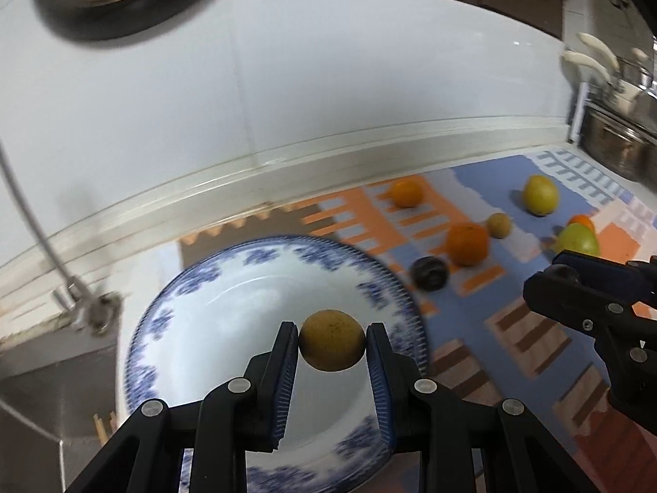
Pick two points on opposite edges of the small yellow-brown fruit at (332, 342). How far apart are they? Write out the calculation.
Physical size ≈ 2.7 cm
Endpoints: (332, 309), (332, 371)
Apparent size = 371 − 309 = 62 px
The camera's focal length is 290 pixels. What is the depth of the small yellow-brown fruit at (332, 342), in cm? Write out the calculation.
Depth = focal length × physical size / apparent size = 290 × 2.7 / 62 = 12.6 cm
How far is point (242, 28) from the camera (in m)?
0.210
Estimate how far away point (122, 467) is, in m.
0.044
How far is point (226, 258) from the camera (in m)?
0.252
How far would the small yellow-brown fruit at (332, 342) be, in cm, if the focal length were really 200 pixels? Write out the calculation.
Depth = focal length × physical size / apparent size = 200 × 2.7 / 62 = 8.7 cm
